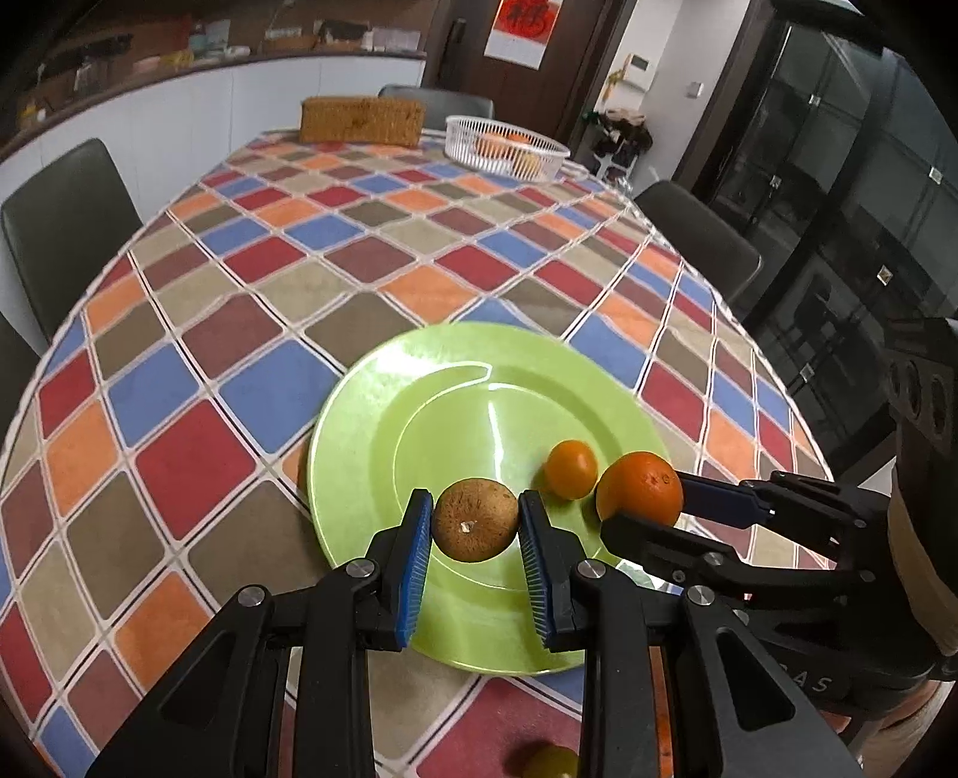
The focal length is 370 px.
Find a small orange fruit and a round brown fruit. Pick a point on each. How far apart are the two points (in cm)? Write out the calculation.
Small orange fruit: at (571, 469), depth ~ 19.0 cm
Round brown fruit: at (475, 519), depth ~ 10.1 cm
Gap in the image plane ~ 5.1 cm
Depth gap = 19.0 - 10.1 = 8.9 cm
Straight-line distance = sqrt(gap in the image plane**2 + depth gap**2) = sqrt(5.1**2 + 8.9**2) = 10.3 cm
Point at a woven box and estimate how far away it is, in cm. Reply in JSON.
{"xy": [362, 120], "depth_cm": 53.5}
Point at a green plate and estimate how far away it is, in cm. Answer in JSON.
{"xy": [418, 412], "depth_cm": 21.5}
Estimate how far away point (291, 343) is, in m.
0.23
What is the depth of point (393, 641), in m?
0.06
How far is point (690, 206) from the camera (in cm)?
58.5
